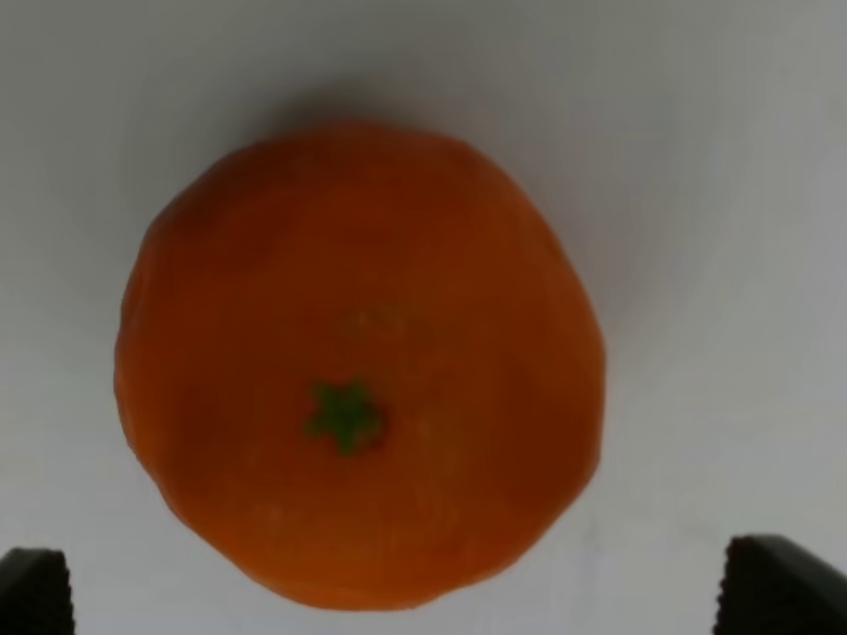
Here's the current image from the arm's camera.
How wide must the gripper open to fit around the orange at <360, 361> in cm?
6.7 centimetres
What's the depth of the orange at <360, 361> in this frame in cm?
12.8 centimetres
